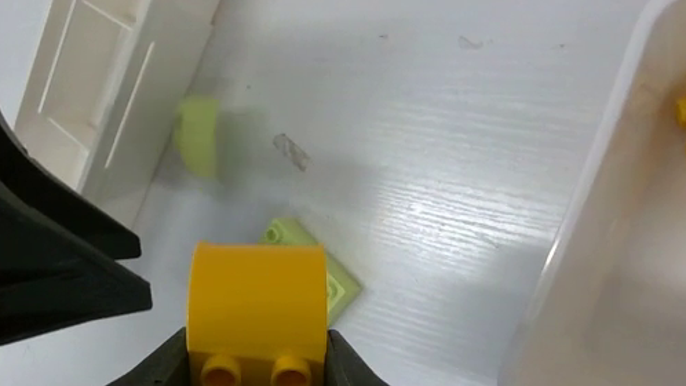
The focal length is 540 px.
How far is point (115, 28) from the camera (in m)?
0.404
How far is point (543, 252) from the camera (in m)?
0.256
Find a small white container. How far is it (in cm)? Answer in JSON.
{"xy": [609, 352], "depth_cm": 24.1}
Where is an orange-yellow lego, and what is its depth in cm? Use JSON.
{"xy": [258, 297], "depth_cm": 12.3}
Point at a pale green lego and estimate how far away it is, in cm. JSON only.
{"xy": [285, 230], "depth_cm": 31.6}
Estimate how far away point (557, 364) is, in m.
0.219
